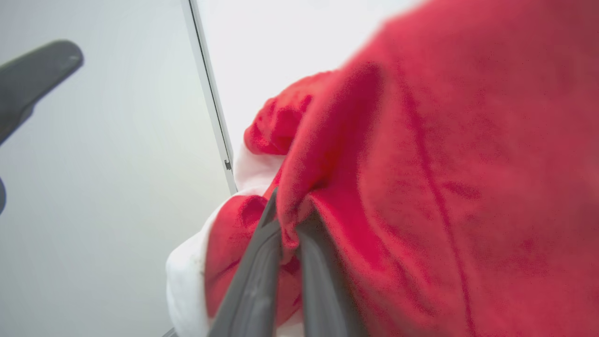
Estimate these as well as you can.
camera-to-pixel (276, 78) minus camera-to-pixel (107, 181)? Answer: 14 centimeters
camera-to-pixel (251, 55) minus camera-to-pixel (43, 127)? Answer: 23 centimeters
camera-to-pixel (109, 200) minus camera-to-pixel (54, 133)? Answer: 8 centimeters
